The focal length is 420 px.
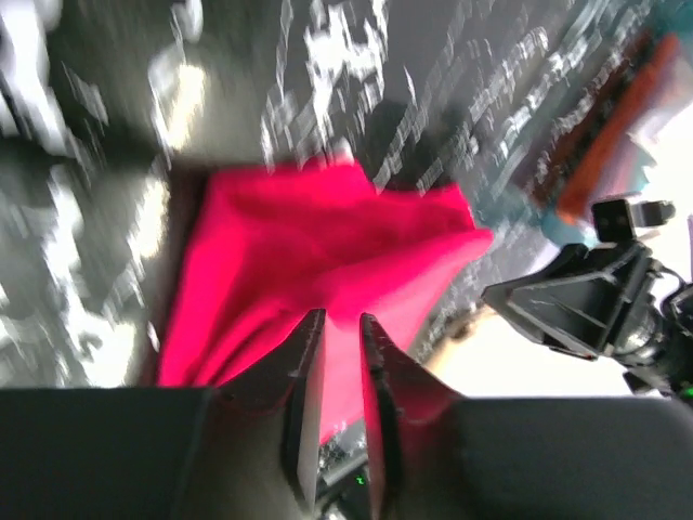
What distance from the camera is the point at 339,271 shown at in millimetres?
208

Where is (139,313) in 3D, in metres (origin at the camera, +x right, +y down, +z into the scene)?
(-0.086, 0.020, 0.173)

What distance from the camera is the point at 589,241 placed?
580mm

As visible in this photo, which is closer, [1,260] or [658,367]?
[1,260]

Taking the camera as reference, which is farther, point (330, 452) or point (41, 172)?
point (330, 452)

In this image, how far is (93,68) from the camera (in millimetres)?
113

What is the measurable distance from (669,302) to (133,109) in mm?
431

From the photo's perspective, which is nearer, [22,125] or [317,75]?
[22,125]

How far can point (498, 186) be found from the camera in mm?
384

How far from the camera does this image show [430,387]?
8.0cm

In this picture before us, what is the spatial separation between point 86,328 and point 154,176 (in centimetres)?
6.6

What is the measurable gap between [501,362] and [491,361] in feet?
0.259

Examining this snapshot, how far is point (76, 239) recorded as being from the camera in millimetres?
137

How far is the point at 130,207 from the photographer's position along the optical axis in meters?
0.144

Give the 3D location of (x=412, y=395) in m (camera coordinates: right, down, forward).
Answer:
(0.011, 0.023, 0.075)

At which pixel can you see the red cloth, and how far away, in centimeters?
(314, 233), 20.5 centimeters

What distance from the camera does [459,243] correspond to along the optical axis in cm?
27.6

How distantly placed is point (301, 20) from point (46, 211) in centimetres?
10.5
